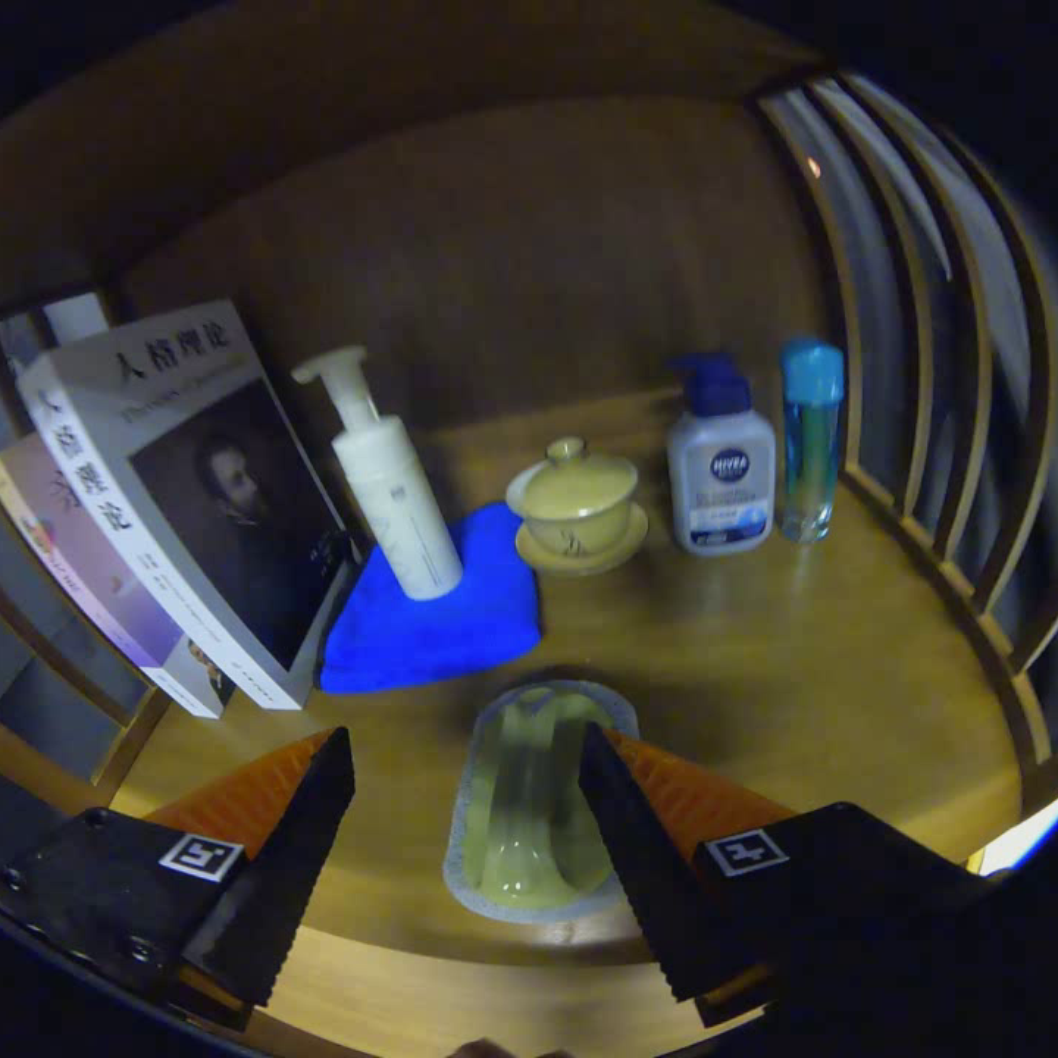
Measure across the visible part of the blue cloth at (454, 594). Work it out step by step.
Physical span ≈ 12.4 cm
Endpoints: (332, 626), (532, 575)
Apparent span = √((532 - 332)² + (626 - 575)²) = 206 px
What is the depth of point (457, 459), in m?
0.35
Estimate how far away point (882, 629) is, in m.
0.19
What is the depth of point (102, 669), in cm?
25.2
